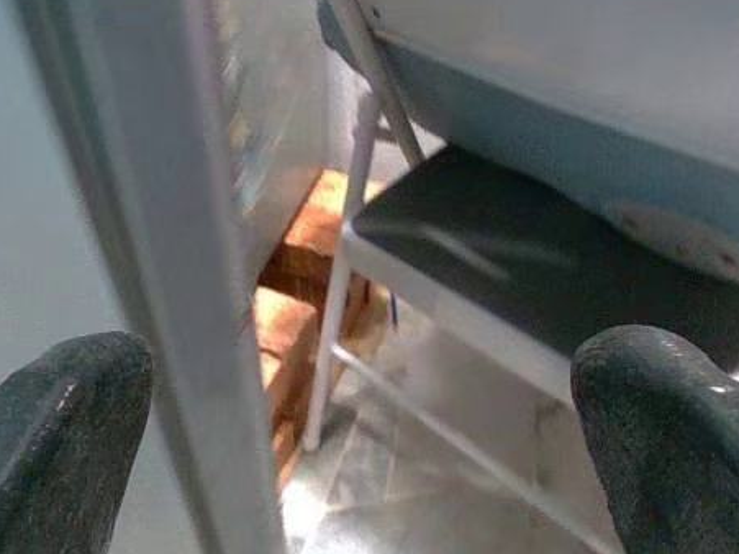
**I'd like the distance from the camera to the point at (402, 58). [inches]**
23.7

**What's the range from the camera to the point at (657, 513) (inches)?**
3.2

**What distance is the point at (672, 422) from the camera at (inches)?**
3.1

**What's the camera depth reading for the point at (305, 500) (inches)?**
34.9

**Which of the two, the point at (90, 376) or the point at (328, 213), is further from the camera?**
point at (328, 213)

